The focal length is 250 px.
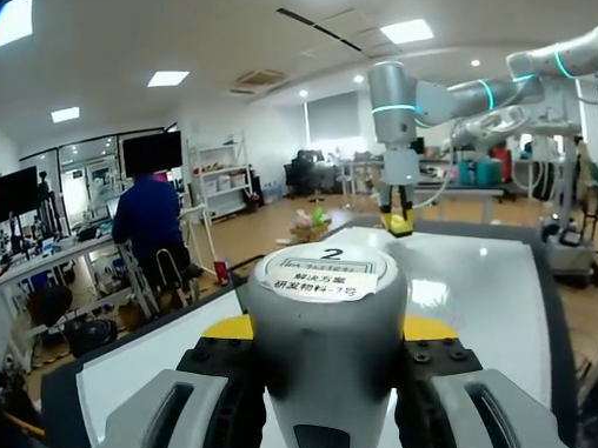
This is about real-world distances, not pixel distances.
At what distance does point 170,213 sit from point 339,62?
3748mm

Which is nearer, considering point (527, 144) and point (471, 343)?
point (471, 343)

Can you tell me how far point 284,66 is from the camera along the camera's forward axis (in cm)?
357.4

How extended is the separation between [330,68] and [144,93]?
3.406 m

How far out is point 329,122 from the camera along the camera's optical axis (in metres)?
5.540

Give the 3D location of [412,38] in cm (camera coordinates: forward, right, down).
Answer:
(241.5, 144.7, -253.1)

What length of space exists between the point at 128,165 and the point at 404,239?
2288mm

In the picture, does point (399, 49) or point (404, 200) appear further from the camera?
point (399, 49)

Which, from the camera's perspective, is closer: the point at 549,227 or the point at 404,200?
the point at 404,200

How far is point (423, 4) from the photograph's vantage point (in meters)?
1.612

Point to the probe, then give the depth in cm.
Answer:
(326, 320), 6.3 cm

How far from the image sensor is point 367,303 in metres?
0.064

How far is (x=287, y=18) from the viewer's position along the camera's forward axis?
80.76 inches

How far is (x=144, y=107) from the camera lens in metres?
3.964

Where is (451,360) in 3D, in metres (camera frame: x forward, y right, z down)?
(0.060, 0.047, 0.046)

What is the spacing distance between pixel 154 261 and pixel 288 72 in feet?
12.934

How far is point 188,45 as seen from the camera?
2245 mm

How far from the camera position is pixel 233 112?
16.437 feet
